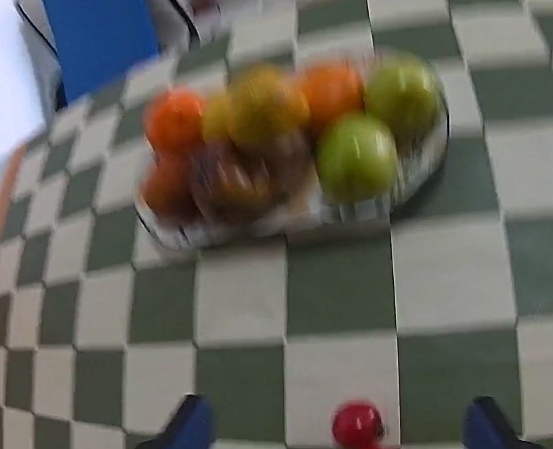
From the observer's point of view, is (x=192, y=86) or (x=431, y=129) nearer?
(x=431, y=129)

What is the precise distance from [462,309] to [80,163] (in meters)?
0.481

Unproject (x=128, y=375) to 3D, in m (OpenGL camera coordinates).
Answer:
(-0.137, -0.129, -0.345)

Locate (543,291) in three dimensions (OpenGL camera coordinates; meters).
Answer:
(0.173, -0.039, -0.230)

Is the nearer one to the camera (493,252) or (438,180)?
(493,252)

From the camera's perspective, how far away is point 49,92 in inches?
43.39

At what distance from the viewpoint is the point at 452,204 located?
0.281 metres

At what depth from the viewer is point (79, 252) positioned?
43.9cm

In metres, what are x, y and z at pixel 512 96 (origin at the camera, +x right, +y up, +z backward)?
(0.187, 0.113, -0.295)

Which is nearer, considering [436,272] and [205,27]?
[436,272]

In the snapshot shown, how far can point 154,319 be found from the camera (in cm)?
35.4

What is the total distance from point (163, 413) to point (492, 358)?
0.846 feet

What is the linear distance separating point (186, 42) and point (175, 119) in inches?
34.43

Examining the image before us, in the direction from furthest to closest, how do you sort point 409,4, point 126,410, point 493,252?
point 409,4
point 126,410
point 493,252

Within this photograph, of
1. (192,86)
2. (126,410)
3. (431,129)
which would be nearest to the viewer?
(431,129)

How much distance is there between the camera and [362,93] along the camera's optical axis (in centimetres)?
29.9

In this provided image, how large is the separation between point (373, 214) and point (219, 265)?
136mm

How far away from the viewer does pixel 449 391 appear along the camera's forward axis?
23.2 centimetres

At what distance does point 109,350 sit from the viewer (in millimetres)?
365

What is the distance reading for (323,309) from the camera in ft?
0.956

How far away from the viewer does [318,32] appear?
41.5cm

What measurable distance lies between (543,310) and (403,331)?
96 millimetres

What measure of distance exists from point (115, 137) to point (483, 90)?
1.355ft
